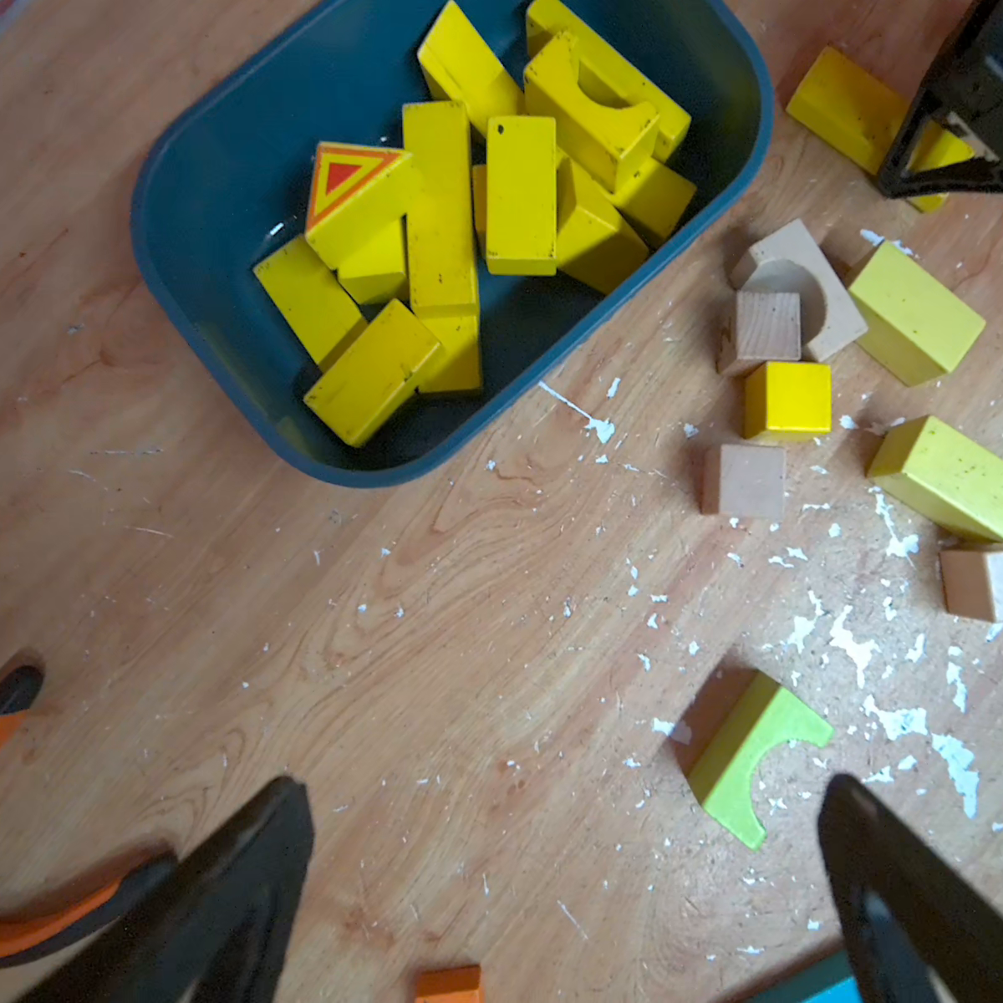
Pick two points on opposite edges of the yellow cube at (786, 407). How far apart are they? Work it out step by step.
True span ≈ 3.3 cm
Edge pixels: (786, 362), (786, 440)
Span in pixels = 440 - 362 = 78 px
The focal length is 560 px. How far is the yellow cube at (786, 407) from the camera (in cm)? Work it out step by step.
Distance from the camera = focal length × true span / span in pixels = 560 × 3.3 / 78 = 23.7 cm
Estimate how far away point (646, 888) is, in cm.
26.1
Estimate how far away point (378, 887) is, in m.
0.259
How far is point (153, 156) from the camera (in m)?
0.217
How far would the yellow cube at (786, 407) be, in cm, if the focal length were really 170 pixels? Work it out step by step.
Distance from the camera = focal length × true span / span in pixels = 170 × 3.3 / 78 = 7.2 cm
